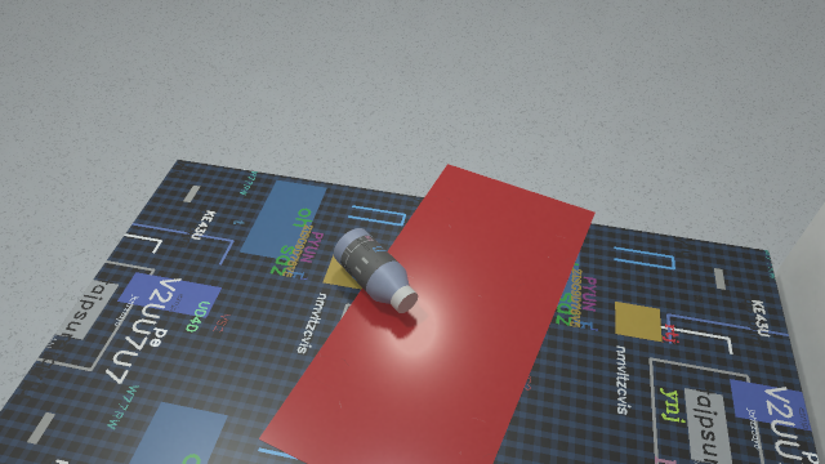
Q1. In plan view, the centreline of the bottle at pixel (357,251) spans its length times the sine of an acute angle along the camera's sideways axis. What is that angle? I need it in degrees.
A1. About 40°

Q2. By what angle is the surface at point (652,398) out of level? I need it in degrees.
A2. About 0°

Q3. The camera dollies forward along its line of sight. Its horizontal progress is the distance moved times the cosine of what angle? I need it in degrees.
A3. About 47°

